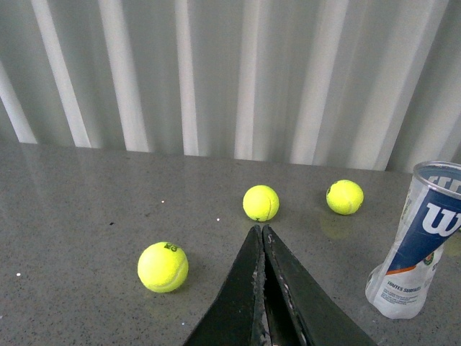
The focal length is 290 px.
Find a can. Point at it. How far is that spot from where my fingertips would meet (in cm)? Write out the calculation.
Where the fingertips would meet: at (255, 237), depth ≈ 10.2 cm
Can: at (397, 284), depth ≈ 34.7 cm
Forward = object depth − fingertip depth = 34.7 − 10.2 = 24.5 cm
Right of the fingertips ≈ 19.6 cm
Down from the fingertips ≈ 10.9 cm
Straight-line distance = √(forward² + right² + down²) = √(24.5² + 19.6² + 10.9²) = 33.2 cm
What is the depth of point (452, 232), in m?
0.29
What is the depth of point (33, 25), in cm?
62.6
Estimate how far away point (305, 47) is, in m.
0.61
